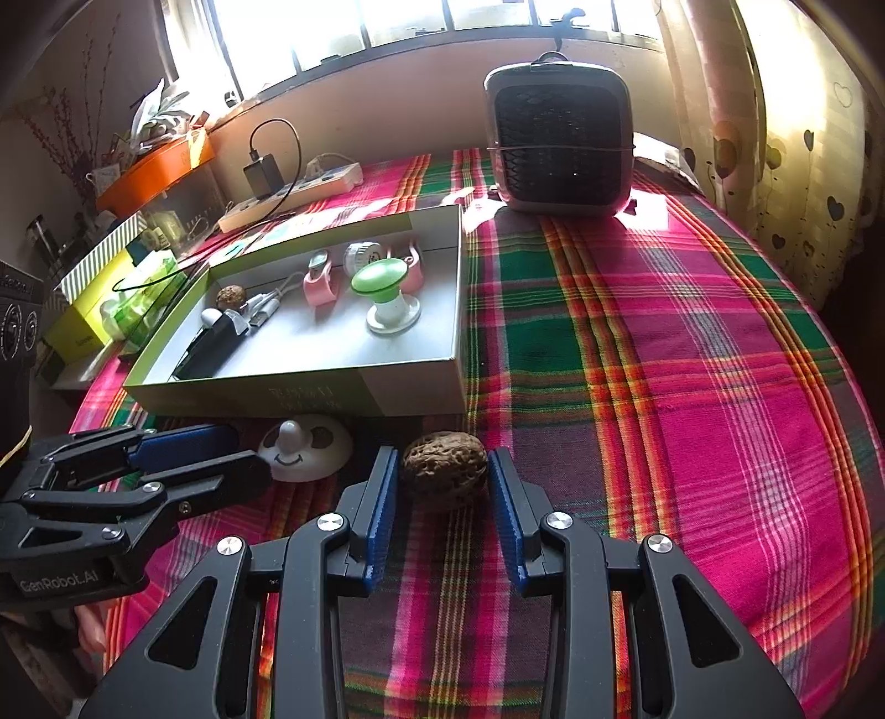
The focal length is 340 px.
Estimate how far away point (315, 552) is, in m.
0.067
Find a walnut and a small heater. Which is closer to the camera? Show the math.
Walnut: at (443, 465), depth ≈ 10.8 cm
Small heater: at (560, 118), depth ≈ 18.5 cm
Depths: 10.8 < 18.5
Closer to the camera: walnut
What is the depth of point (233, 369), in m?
0.203
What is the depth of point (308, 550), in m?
0.067
